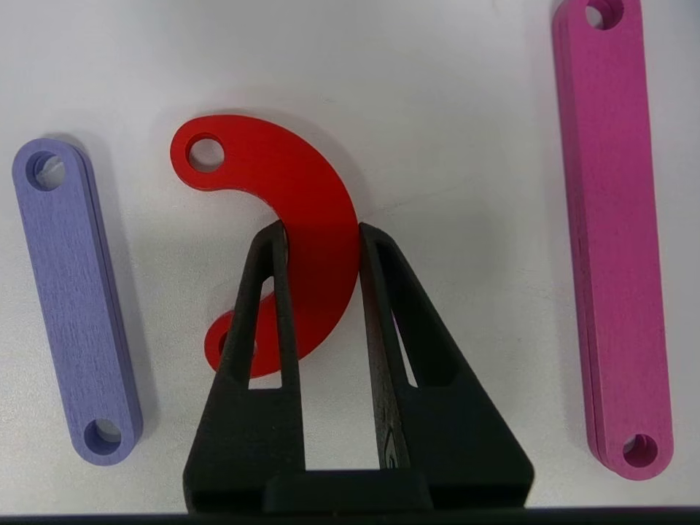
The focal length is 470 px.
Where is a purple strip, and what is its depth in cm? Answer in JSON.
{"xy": [75, 300], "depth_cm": 12.3}
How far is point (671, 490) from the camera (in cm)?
13.0
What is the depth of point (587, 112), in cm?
11.8
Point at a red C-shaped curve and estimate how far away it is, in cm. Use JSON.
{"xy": [294, 181], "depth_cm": 11.5}
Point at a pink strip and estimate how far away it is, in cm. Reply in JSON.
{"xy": [615, 241], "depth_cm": 11.9}
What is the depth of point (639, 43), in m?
0.12
